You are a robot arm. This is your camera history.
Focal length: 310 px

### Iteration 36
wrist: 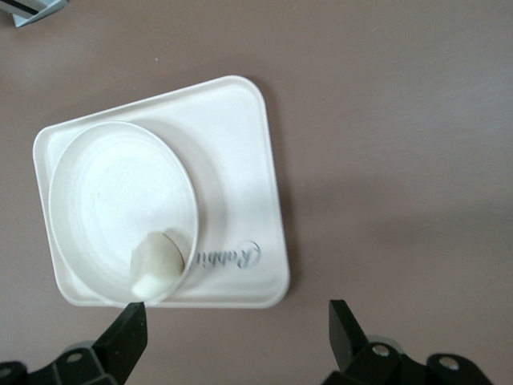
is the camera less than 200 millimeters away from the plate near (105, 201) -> nope
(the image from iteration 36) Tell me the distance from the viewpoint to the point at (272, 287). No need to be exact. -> 301 millimeters

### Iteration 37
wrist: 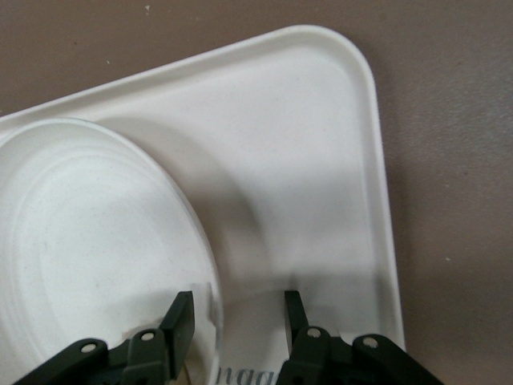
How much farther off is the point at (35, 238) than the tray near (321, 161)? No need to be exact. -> 65 millimeters
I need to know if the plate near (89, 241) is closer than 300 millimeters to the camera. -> yep
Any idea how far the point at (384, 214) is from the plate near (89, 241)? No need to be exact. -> 174 millimeters

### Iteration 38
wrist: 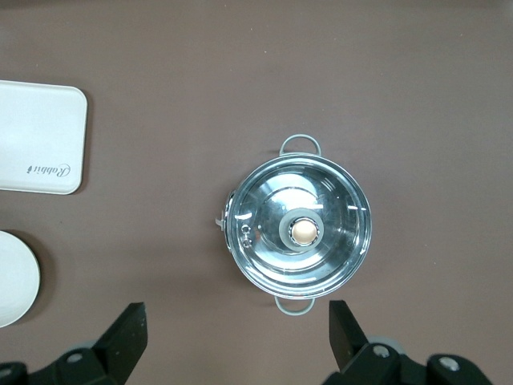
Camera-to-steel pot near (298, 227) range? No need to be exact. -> 462 millimeters
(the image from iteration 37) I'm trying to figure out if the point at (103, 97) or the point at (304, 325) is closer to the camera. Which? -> the point at (304, 325)
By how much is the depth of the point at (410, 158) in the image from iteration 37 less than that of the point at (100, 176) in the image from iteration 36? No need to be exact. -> 218 millimeters
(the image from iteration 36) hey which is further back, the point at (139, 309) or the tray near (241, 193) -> the tray near (241, 193)
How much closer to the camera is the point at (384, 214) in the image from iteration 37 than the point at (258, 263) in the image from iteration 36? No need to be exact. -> 172 millimeters
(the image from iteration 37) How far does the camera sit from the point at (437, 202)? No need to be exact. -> 134 millimeters
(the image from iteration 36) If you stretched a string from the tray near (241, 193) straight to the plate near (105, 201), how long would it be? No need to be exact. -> 170 millimeters
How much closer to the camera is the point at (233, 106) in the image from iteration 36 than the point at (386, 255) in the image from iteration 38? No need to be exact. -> 355 millimeters
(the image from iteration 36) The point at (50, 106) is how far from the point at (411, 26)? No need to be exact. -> 402 millimeters
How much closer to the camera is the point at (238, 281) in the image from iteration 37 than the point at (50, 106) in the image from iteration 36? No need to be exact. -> 213 millimeters
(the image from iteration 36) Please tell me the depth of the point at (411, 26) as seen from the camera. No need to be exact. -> 243 millimeters
